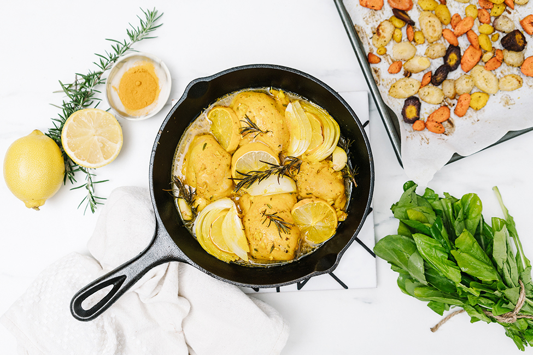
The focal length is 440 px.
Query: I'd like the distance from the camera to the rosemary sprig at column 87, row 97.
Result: 53.9cm
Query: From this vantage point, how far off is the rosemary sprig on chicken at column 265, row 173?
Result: 46.7cm
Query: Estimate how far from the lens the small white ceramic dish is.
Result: 52.9cm
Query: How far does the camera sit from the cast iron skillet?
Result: 48.6cm
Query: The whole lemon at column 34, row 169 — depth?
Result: 50.1cm
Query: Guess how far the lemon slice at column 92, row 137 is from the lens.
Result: 51.2cm
